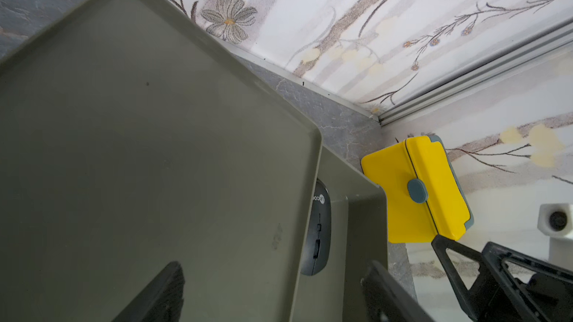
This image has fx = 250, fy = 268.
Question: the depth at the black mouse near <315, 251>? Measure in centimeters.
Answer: About 23.8 cm.

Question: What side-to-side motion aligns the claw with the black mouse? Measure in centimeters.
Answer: About 4.3 cm to the right, I think.

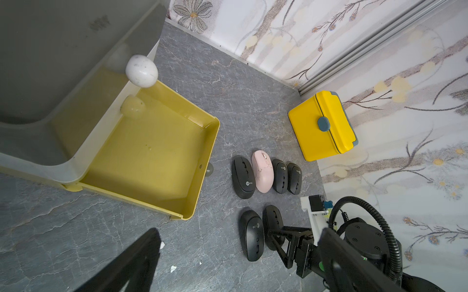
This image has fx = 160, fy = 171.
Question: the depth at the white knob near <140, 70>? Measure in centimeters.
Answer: About 15.0 cm.

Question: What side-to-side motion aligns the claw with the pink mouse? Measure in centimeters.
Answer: About 6.7 cm to the right, I think.

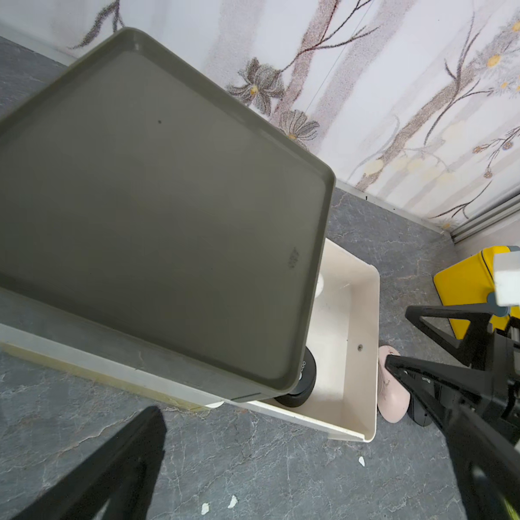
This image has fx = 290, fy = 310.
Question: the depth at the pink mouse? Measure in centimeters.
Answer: About 45.0 cm.

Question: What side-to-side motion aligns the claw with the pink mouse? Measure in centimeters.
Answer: About 14.1 cm to the right, I think.

